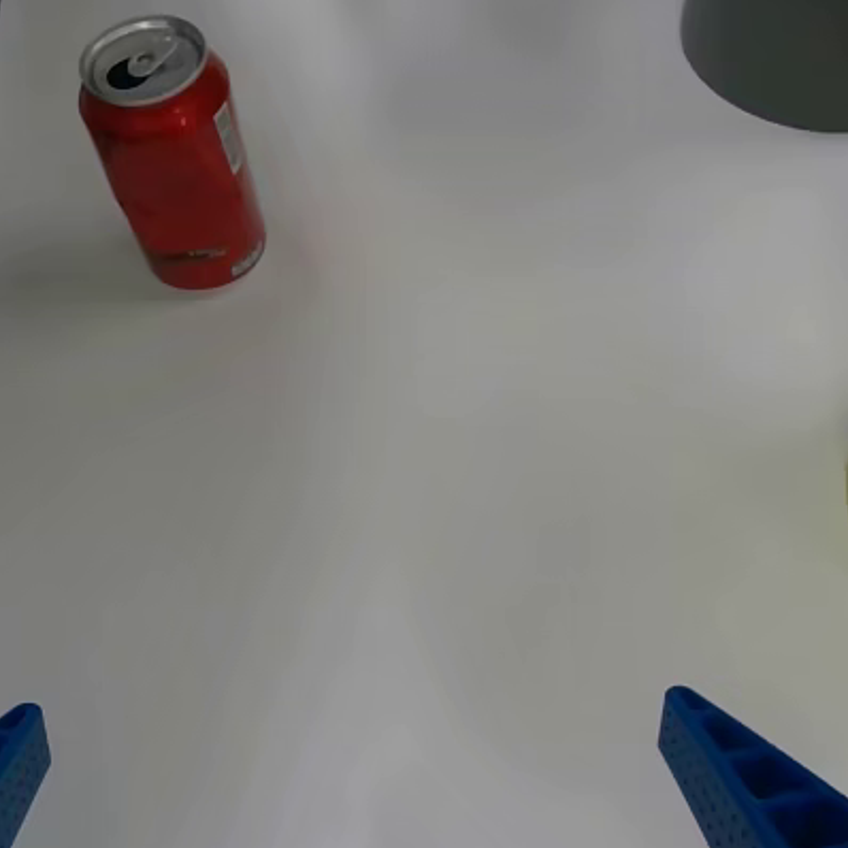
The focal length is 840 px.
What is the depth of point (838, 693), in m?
0.334
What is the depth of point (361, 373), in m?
0.413
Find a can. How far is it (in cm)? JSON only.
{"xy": [162, 118], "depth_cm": 34.1}
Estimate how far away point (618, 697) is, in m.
0.338
